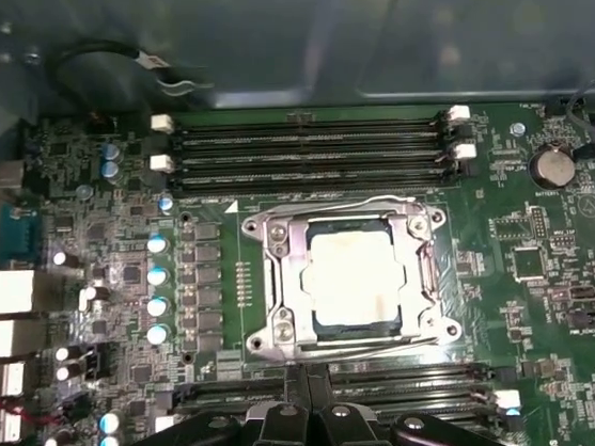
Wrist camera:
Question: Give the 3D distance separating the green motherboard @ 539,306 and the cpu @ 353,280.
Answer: 0.098 metres

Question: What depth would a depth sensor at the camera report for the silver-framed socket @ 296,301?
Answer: 0.200 metres

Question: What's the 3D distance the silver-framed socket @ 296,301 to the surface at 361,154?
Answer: 0.084 metres

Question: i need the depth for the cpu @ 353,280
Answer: 0.203 metres

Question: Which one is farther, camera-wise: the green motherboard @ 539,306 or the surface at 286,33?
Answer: The green motherboard @ 539,306

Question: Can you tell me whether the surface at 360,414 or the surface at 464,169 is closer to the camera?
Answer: The surface at 360,414

